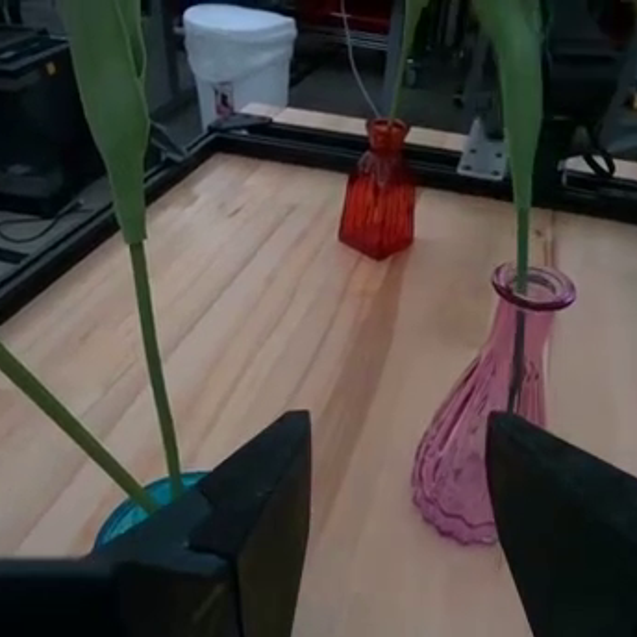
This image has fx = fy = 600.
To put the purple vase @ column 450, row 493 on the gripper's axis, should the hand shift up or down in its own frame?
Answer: down
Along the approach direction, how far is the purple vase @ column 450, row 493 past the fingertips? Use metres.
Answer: about 0.168 metres
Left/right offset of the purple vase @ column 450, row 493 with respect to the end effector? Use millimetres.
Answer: 41 millimetres right
